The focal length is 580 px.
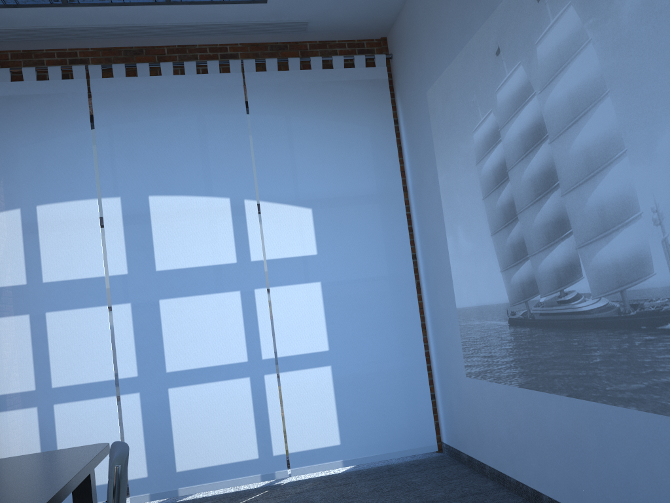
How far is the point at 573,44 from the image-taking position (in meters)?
2.88

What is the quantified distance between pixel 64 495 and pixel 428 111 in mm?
3829

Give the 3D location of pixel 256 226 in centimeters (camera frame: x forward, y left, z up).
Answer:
(518, 70, 43)

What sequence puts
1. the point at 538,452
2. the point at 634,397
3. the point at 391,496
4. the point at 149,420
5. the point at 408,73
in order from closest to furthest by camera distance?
the point at 634,397 → the point at 538,452 → the point at 391,496 → the point at 149,420 → the point at 408,73

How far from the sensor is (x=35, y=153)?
4.90m

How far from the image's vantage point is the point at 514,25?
3384 millimetres

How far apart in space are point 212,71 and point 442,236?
100 inches

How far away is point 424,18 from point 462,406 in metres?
3.17

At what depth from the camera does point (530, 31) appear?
3233 mm

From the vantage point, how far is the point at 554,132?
3.11 m

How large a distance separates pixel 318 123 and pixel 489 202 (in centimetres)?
209

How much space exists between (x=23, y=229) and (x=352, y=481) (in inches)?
135

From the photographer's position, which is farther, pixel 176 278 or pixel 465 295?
pixel 176 278

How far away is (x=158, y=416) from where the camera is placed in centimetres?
488

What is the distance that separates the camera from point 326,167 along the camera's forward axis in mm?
5351

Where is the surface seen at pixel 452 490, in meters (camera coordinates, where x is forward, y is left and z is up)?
(4.23, -0.86, -1.57)

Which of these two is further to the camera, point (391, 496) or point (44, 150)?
point (44, 150)

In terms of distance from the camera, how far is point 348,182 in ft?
17.6

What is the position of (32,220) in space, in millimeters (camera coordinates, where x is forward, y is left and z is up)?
(4845, 2529, 453)

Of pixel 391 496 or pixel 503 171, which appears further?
pixel 391 496

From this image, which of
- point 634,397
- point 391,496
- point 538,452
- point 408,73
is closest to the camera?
point 634,397

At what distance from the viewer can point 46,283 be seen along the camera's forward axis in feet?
15.8

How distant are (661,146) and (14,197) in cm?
471
